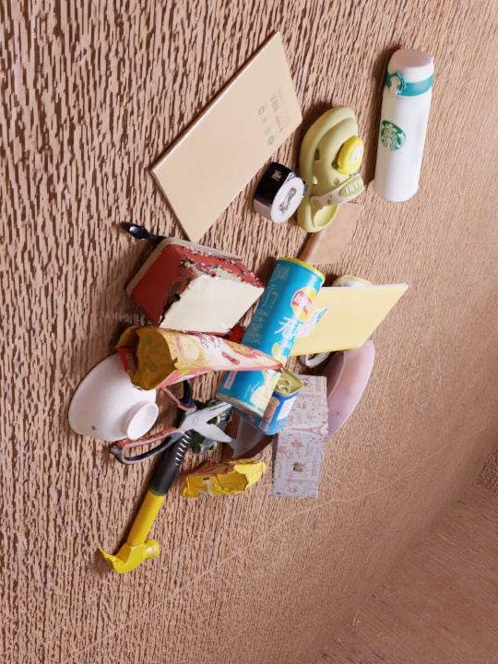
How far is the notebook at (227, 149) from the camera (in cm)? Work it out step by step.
Opposite edges: (290, 68), (169, 206)
Physical size ≈ 20.3 cm
Size in the image = √((290 - 169)² + (206 - 68)²) = 184 px
Focal length ≈ 850 px
Depth = focal length · physical size / size in the image = 850 · 20.3 / 184 = 93.8 cm
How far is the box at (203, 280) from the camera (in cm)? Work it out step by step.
Opposite edges: (149, 255), (237, 323)
Physical size ≈ 12.8 cm
Size in the image = √((237 - 149)² + (323 - 255)²) = 111 px
Depth = focal length · physical size / size in the image = 850 · 12.8 / 111 = 98.0 cm
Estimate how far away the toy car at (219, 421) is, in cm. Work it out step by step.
Opposite edges: (219, 402), (191, 450)
Physical size ≈ 8.2 cm
Size in the image = √((219 - 191)² + (450 - 402)²) = 56 px
Depth = focal length · physical size / size in the image = 850 · 8.2 / 56 = 124.5 cm
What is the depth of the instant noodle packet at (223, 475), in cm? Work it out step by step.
Opposite edges: (183, 481), (263, 473)
Physical size ≈ 12.1 cm
Size in the image = √((263 - 183)² + (481 - 473)²) = 80 px
Depth = focal length · physical size / size in the image = 850 · 12.1 / 80 = 128.6 cm
